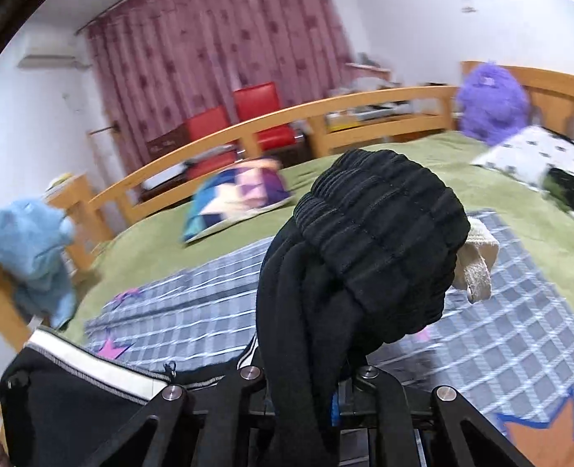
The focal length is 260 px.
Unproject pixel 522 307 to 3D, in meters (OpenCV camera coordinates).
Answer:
(0.342, 0.100, 0.244)

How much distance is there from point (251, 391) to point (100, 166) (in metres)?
2.51

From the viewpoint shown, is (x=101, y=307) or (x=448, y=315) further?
(x=101, y=307)

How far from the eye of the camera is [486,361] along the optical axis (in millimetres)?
217

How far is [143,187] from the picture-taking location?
1819 mm

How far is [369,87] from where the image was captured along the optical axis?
163.7 centimetres

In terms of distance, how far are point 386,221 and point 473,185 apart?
725 millimetres

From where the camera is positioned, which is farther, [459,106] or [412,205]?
[459,106]

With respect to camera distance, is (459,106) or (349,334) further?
(459,106)

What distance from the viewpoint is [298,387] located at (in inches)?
2.70

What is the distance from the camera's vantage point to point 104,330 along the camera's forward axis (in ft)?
1.60

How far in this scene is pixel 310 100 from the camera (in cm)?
214.6

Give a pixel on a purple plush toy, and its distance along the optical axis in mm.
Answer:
(491, 99), 673 mm

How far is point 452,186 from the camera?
1.991 feet

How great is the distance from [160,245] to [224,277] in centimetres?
44.1

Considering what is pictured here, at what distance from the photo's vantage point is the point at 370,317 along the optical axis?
0.08m

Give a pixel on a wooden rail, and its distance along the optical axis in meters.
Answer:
[263, 124], 0.949 meters

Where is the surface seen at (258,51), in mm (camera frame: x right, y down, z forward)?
(-290, -1621, 1856)

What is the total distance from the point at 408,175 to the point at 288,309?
0.229ft

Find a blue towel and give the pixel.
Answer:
(30, 244)
